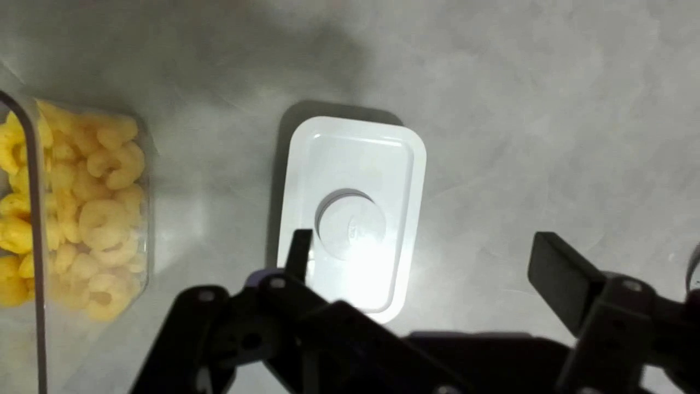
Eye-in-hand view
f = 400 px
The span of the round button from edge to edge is 5.8 cm.
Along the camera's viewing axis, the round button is 34.4 cm out.
